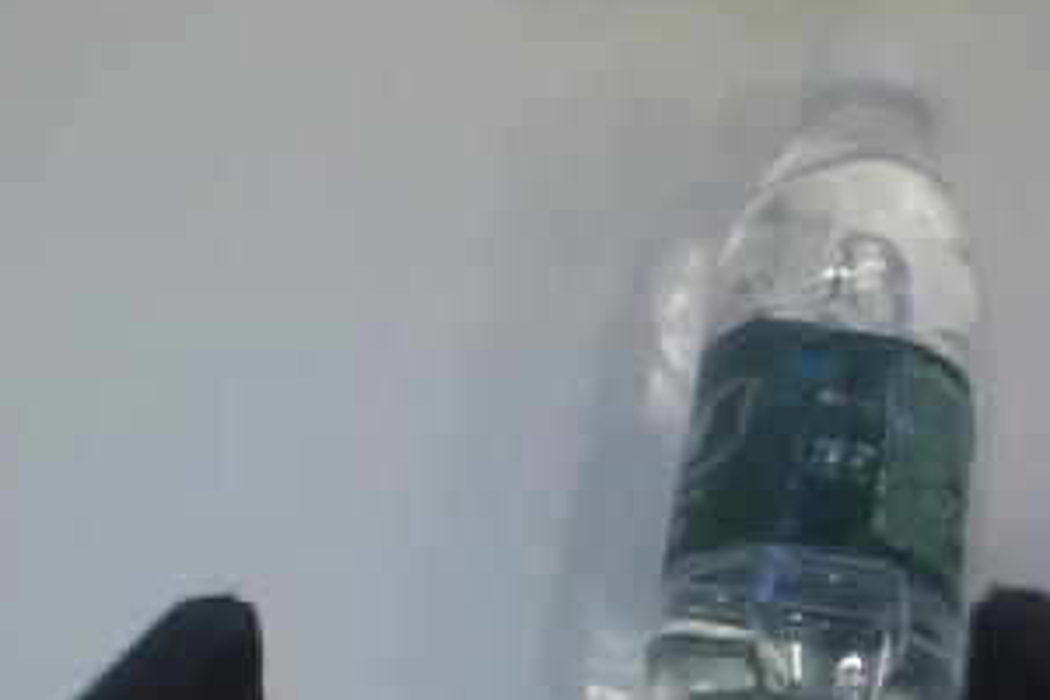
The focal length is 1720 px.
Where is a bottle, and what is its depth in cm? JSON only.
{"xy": [806, 652], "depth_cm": 31.5}
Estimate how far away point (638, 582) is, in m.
0.378
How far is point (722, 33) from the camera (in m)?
0.471
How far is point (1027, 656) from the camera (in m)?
0.107
